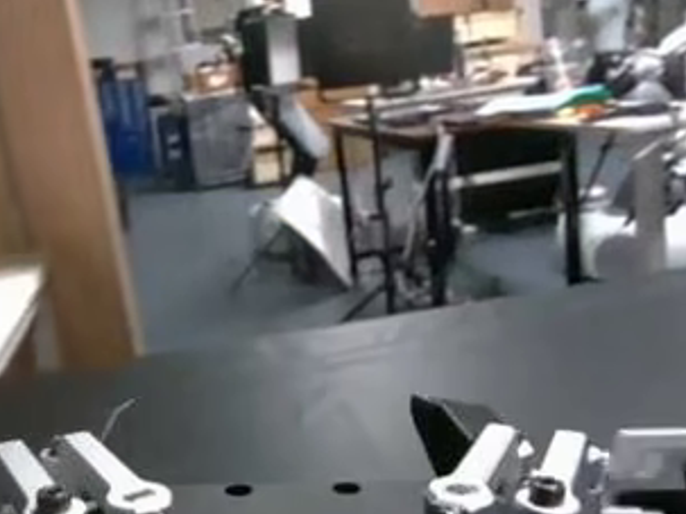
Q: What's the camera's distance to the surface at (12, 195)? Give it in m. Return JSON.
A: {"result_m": 1.41}
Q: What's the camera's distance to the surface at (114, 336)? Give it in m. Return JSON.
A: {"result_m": 1.15}
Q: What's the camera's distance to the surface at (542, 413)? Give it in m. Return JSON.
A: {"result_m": 0.52}
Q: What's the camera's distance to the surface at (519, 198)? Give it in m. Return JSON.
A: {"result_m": 4.24}
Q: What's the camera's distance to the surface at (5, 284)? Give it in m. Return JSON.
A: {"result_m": 1.03}
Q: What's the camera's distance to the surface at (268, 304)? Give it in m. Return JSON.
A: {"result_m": 3.33}
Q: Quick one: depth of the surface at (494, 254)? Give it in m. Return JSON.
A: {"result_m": 3.67}
